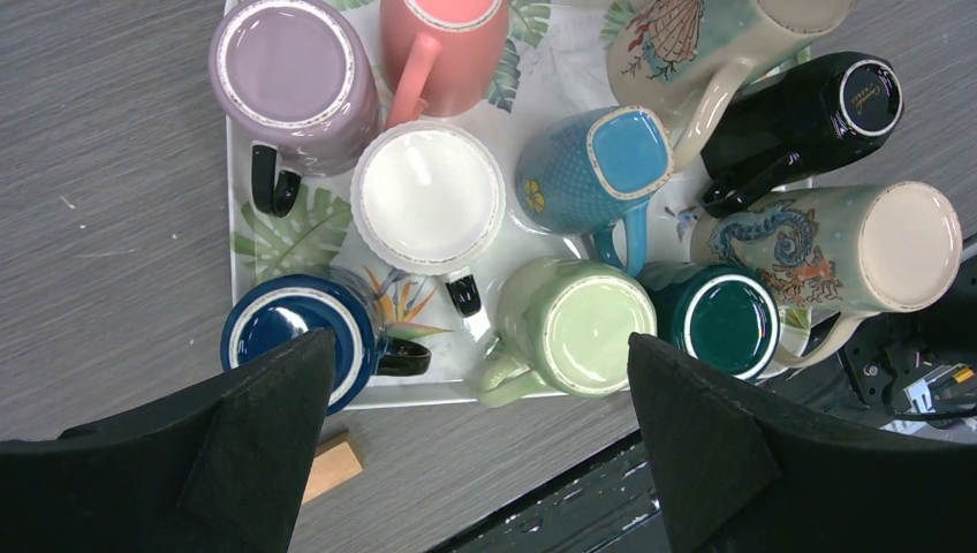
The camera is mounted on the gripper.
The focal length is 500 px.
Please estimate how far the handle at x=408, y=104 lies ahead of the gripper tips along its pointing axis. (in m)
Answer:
The handle at x=408, y=104 is 0.184m ahead.
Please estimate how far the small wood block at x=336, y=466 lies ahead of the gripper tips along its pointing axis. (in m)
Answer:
The small wood block at x=336, y=466 is 0.038m ahead.
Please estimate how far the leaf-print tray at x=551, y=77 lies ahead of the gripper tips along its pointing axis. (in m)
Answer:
The leaf-print tray at x=551, y=77 is 0.278m ahead.
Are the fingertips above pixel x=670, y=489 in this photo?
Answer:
Yes.
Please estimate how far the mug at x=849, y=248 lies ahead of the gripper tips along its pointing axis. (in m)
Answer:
The mug at x=849, y=248 is 0.108m ahead.
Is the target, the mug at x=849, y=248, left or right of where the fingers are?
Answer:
Hmm, right.
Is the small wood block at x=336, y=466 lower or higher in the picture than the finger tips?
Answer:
In the picture, the small wood block at x=336, y=466 appears lower than the finger tips.
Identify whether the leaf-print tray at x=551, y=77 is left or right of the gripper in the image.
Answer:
My answer: right.
